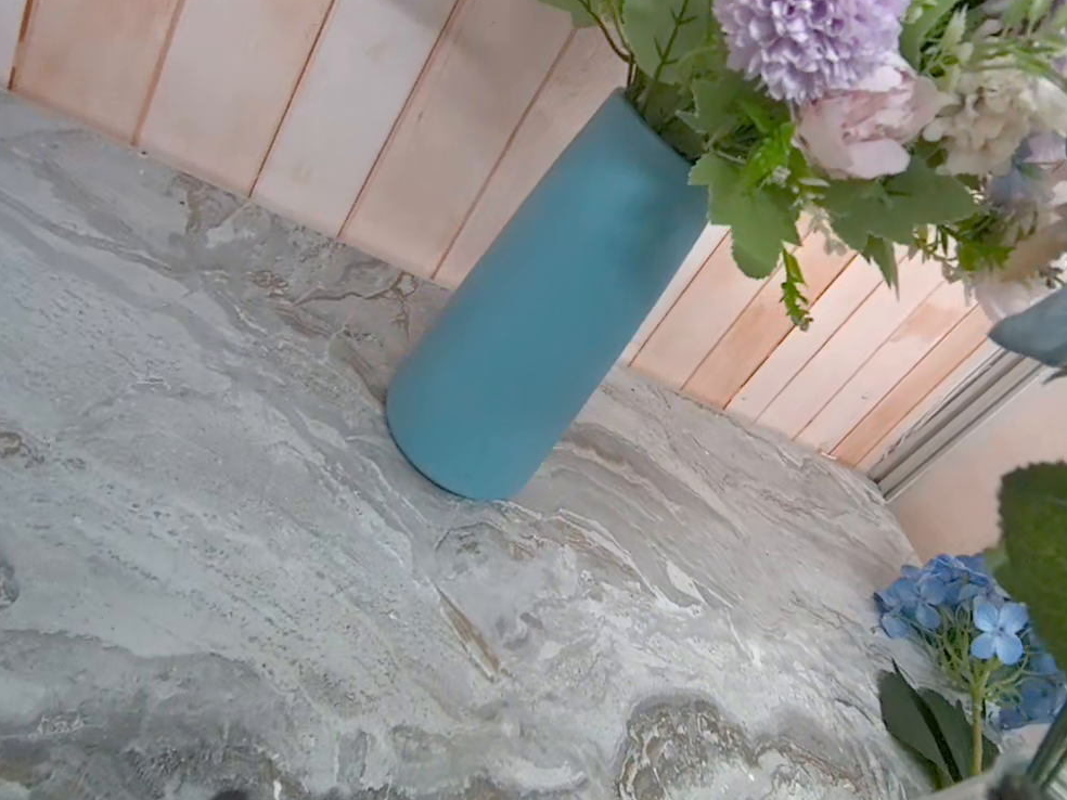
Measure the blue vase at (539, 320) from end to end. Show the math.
Physical span ≈ 20.8 cm
Endpoints: (427, 475), (668, 145)
Span in pixels = sqrt((668 - 427)^2 + (475 - 145)^2) = 409 px
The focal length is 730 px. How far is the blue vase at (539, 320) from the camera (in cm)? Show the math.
Depth = focal length * physical span / span in pixels = 730 * 20.8 / 409 = 37.1 cm
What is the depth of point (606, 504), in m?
0.508
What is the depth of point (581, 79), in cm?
53.3
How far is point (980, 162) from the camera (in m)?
0.264
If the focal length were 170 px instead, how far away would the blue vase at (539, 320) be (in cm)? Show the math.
Depth = focal length * physical span / span in pixels = 170 * 20.8 / 409 = 8.6 cm
